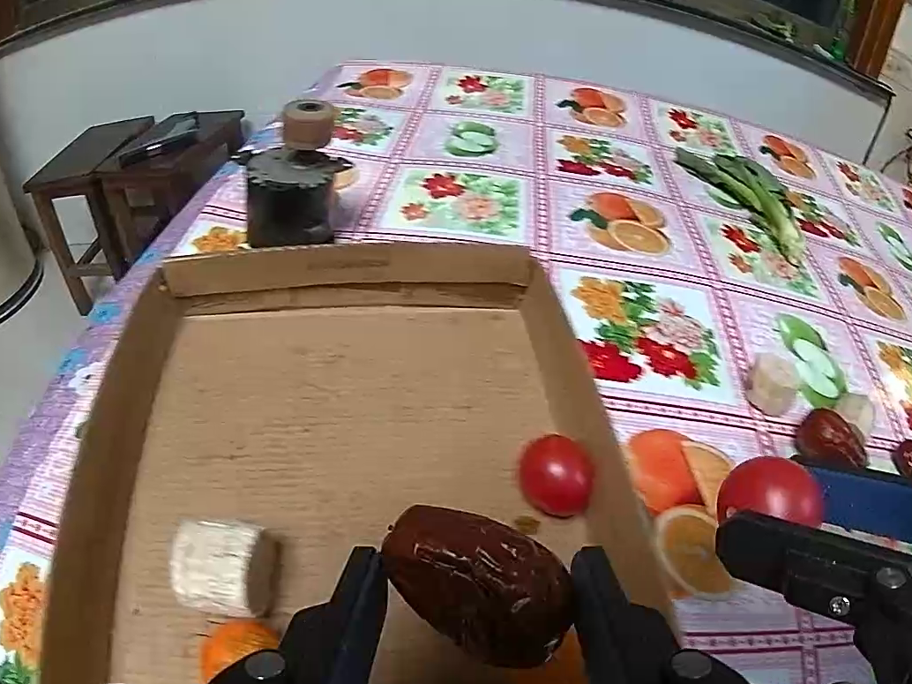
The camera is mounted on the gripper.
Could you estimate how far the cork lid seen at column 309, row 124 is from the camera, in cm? ~27 cm
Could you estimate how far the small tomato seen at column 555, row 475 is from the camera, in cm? ~21 cm
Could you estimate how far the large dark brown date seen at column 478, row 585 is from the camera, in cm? ~10 cm
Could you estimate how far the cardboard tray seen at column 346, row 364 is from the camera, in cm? ~26 cm
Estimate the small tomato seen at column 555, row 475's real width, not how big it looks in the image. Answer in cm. ~3 cm
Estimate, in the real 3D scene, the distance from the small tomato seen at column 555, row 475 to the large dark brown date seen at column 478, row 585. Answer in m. ~0.11 m
